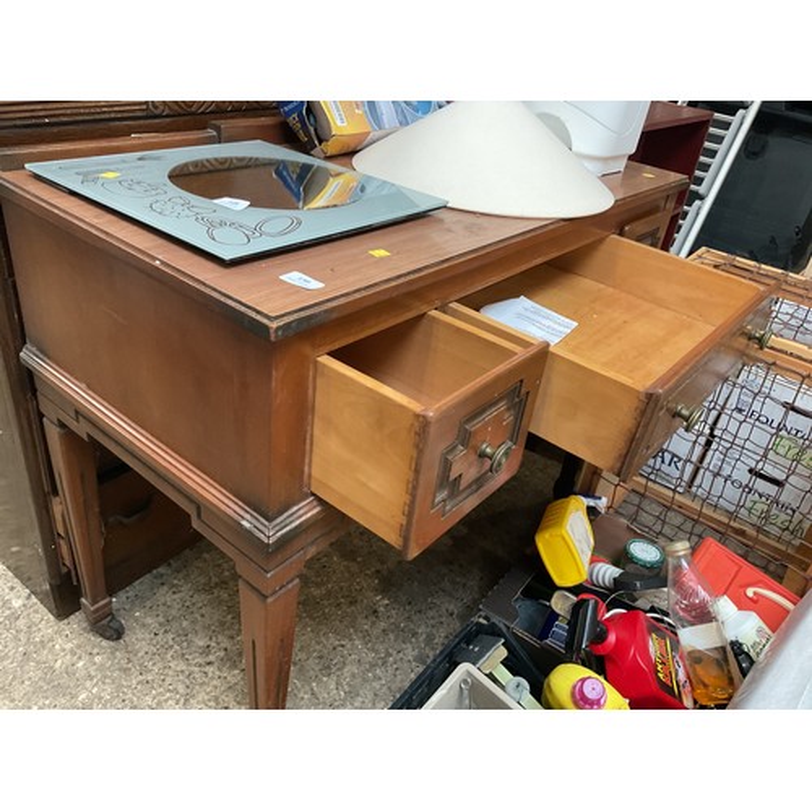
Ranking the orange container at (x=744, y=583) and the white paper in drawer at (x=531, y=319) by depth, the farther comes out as the orange container.
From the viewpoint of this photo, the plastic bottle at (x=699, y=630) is 6ft away.
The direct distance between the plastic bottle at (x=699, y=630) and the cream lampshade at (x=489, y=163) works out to 3ft.
